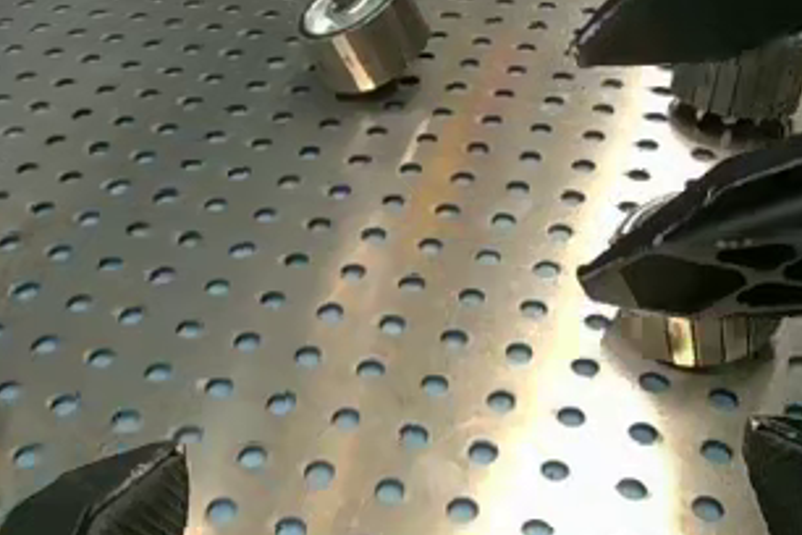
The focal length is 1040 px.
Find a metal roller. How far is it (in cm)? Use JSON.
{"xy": [360, 27], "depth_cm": 31.8}
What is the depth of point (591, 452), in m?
0.23
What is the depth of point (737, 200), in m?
0.16
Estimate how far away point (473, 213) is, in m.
0.29
